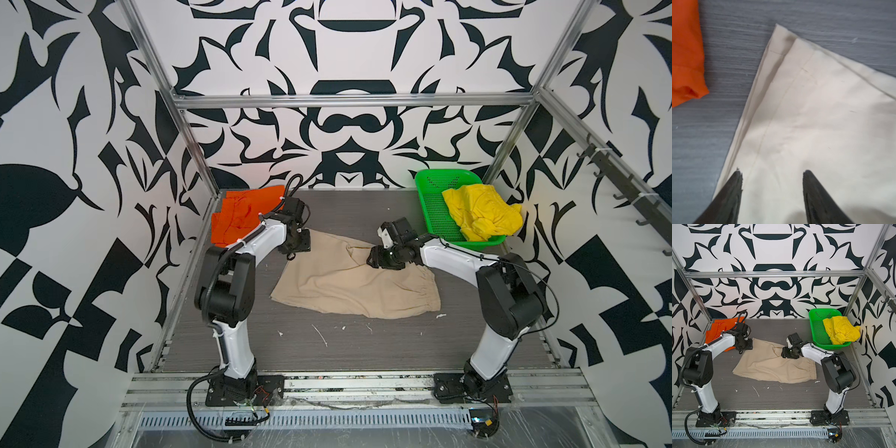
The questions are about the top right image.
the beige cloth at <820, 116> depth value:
0.153 metres
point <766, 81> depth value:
0.136 metres
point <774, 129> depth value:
0.146 metres
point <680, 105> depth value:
0.120 metres
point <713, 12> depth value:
0.114 metres
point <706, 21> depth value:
0.114 metres
